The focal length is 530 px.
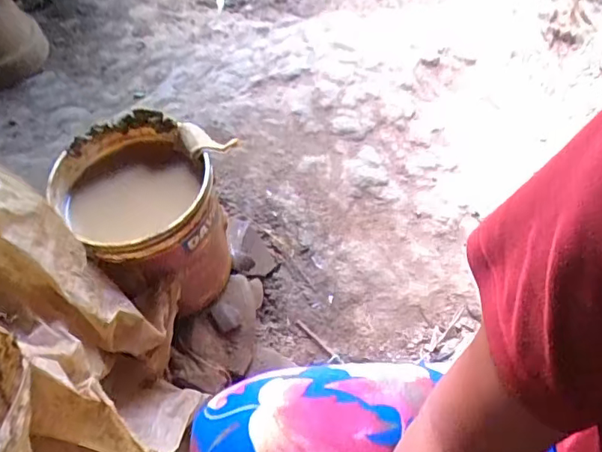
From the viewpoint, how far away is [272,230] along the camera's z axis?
0.80 metres

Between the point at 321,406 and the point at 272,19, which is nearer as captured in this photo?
the point at 321,406

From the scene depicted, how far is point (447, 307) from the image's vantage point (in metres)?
0.82

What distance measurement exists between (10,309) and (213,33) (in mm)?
678

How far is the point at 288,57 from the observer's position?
89.6 cm

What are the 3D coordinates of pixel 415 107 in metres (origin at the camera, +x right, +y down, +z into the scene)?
(0.202, -0.210, 0.935)

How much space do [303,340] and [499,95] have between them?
65.7 cm

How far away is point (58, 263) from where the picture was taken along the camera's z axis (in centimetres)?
47.1

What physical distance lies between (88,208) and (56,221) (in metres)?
0.20

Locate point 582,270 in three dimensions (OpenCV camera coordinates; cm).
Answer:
(10.7, 1.7, 20.1)

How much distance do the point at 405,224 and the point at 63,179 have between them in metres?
0.51

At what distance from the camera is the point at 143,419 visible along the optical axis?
0.53 m

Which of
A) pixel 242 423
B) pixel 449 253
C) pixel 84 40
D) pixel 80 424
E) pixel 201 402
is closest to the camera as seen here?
pixel 242 423

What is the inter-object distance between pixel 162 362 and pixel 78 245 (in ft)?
0.52

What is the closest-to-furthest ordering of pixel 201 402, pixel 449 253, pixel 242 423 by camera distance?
pixel 242 423
pixel 201 402
pixel 449 253

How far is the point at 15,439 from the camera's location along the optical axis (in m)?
0.30

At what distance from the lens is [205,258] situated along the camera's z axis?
617 mm

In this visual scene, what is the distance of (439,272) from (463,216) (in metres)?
0.11

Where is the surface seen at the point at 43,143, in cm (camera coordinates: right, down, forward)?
(-40.5, -13.0, 83.2)

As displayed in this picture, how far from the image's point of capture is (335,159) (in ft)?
2.85

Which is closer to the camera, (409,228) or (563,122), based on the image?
(409,228)

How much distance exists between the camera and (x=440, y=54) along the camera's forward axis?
97.5cm

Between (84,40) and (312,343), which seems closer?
(312,343)
